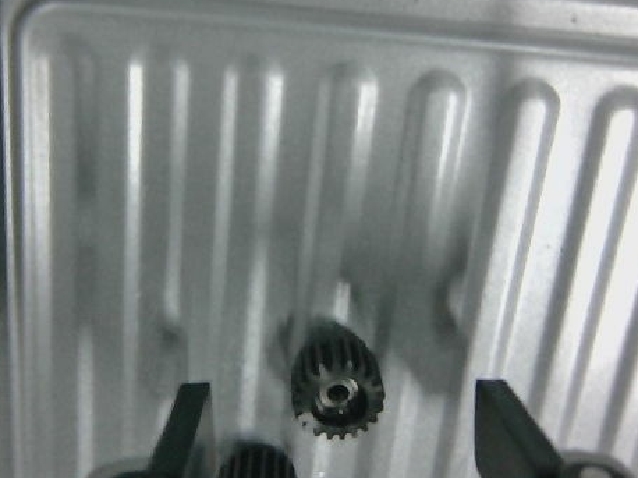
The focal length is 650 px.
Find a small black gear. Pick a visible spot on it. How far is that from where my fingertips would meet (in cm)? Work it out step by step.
Where the fingertips would meet: at (341, 413), depth ~ 16.0 cm
Small black gear: at (336, 375), depth ~ 14.6 cm
Forward = object depth - fingertip depth = 14.6 - 16.0 = -1.4 cm
Right of the fingertips ~ -0.2 cm
Down from the fingertips ~ -1.4 cm
Distance = sqrt(forward**2 + right**2 + down**2) = sqrt((-1.4)**2 + (-0.2)**2 + (-1.4)**2) = 2.0 cm
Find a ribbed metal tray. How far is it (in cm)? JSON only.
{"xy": [453, 145], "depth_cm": 14.3}
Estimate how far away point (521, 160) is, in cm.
14.4
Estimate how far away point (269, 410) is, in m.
0.162
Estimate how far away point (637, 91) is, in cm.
14.0
